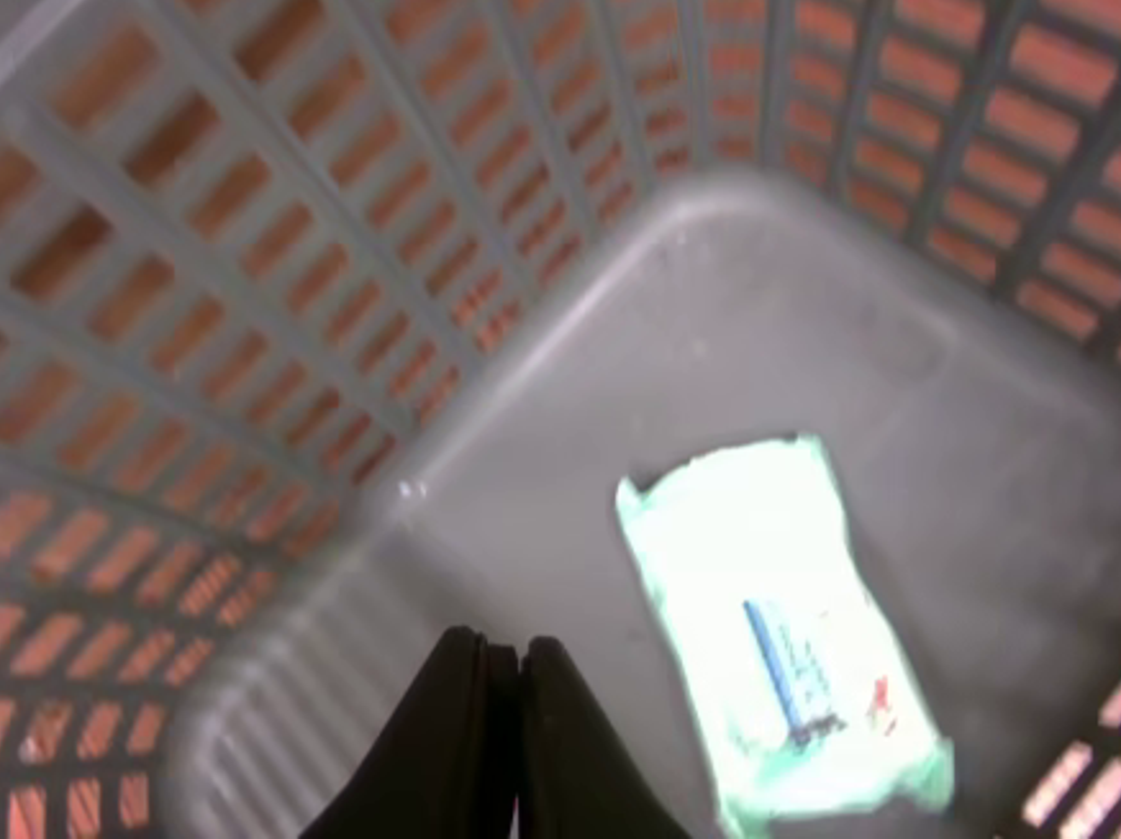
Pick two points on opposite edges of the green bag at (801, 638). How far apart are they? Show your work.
Real size ≈ 6.9 cm
Edge pixels: (686, 677), (878, 613)
Size in pixels = √((878 − 686)² + (677 − 613)²) = 202 px
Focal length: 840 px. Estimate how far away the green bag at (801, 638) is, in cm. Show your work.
Distance = focal length × real size ÷ size in pixels = 840 × 6.9 ÷ 202 = 28.7 cm
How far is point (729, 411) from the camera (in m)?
0.323
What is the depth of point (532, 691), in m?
0.076
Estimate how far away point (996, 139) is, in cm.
24.2
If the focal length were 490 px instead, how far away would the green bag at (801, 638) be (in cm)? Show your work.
Distance = focal length × real size ÷ size in pixels = 490 × 6.9 ÷ 202 = 16.7 cm
